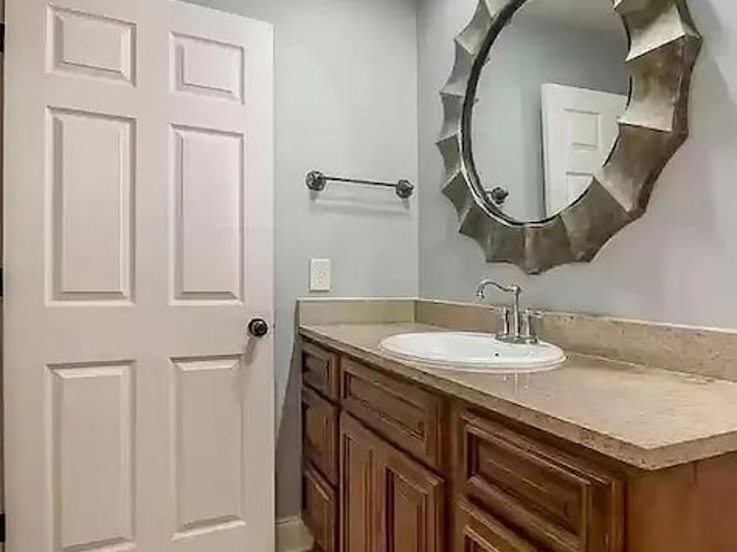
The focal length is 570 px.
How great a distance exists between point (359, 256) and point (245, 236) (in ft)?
1.66

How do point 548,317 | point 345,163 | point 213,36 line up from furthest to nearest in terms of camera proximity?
point 345,163, point 213,36, point 548,317

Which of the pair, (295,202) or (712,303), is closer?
(712,303)

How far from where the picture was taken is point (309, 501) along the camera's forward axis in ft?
6.71

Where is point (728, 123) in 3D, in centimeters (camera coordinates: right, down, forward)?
(73, -31, 115)

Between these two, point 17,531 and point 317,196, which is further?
point 317,196

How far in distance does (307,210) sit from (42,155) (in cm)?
89

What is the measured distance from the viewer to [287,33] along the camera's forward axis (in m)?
2.20

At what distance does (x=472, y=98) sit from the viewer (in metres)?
1.99

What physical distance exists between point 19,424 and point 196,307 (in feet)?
1.94

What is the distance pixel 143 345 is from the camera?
5.92ft

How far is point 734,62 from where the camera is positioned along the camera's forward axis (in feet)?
3.73

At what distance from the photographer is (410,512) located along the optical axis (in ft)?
4.17

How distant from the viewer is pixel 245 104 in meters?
1.98

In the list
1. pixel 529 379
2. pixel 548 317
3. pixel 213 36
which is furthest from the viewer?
pixel 213 36

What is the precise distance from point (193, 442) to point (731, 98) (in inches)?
69.0

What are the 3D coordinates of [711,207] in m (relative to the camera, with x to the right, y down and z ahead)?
(0.72, -0.14, 1.19)

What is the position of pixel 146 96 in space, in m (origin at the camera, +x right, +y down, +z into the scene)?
(-0.70, -0.56, 1.83)

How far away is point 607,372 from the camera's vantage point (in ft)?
4.03

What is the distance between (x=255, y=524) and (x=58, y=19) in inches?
67.7

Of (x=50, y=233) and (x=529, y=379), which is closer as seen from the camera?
(x=529, y=379)

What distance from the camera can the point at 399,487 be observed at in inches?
52.5

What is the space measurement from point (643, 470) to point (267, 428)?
1502 millimetres
